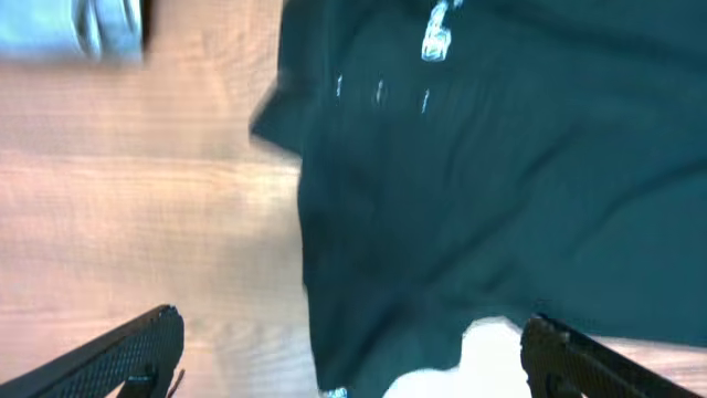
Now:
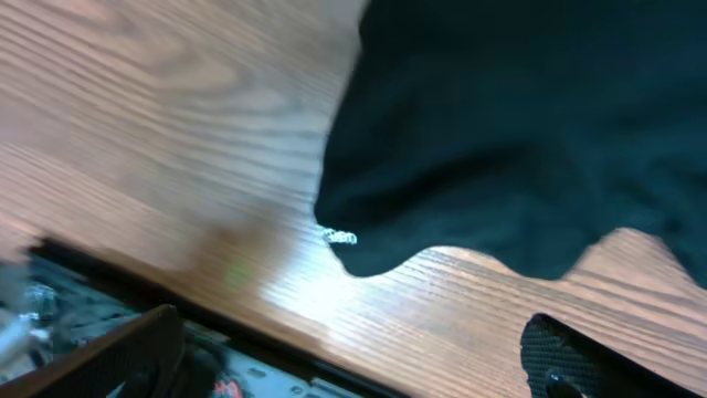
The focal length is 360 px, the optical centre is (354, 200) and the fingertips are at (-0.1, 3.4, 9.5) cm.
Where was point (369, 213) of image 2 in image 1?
[347, 372]
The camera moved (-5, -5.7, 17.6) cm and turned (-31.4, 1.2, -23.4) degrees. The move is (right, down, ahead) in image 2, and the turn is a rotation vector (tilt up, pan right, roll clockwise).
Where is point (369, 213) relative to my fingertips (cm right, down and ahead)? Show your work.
Same point in image 1: (347, 372)
Lens distortion: small
With the camera's turn undone = (347, 372) rotated by (31.4, -1.2, 23.4) degrees = (317, 152)
Shift in y = 152 - 213 = -61 px
Pixels from centre = 152 - 200 = -48 px
Depth = (focal length * move down - pixels from centre * move ahead) / shift = (360 * (-5.7) - (-48) * 17.6) / (-61) = (-2052 - (-844.8)) / (-61) = -1207.2 / (-61) = 19.8 cm
Right of the camera = (x - centre x) * depth / focal length = (369 - 354) * 19.8 / 360 = 0.8 cm
Down from the camera = (y - centre y) * depth / focal length = (213 - 200) * 19.8 / 360 = 0.7 cm
From the fingertips = (right, down, depth) - fingertips = (0.8, 0.7, 19.8) - (-0.1, 3.4, 9.5) = (0.9, -2.7, 10.3) cm
Is that point where the fingertips would close? no
